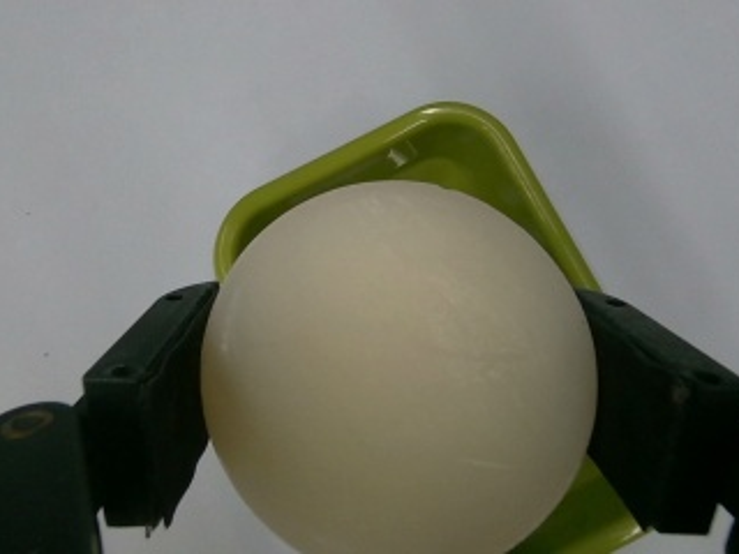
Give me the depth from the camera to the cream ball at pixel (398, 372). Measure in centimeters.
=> 6.9 cm
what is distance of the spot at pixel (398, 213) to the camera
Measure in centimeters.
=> 7.6 cm
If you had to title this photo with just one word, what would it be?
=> Grasp
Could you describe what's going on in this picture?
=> A smooth, round, cream-colored object sits between two dark gripper fingers. Behind it is a shiny green tray with rounded corners, resting on a plain pale surface.
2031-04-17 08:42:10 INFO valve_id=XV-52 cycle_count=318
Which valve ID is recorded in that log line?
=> The log line records the valve ID as XV-52.
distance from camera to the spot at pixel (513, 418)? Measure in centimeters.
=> 7.1 cm
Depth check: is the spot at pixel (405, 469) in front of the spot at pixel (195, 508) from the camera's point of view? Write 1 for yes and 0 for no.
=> 1
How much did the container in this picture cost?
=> Can't tell from the photo.
